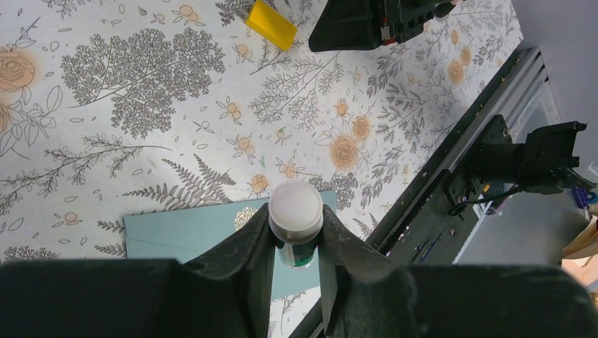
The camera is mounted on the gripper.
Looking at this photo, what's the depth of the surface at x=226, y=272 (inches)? Looks like 2.7 in.
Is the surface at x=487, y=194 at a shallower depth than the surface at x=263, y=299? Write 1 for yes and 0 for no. 0
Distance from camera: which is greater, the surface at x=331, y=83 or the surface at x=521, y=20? I think the surface at x=521, y=20.
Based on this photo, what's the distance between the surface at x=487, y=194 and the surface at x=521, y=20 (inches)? My estimate is 14.8 in.
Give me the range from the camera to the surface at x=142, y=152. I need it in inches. 10.3 in from the camera.
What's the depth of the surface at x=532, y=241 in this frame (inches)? The surface at x=532, y=241 sits about 24.2 in away.
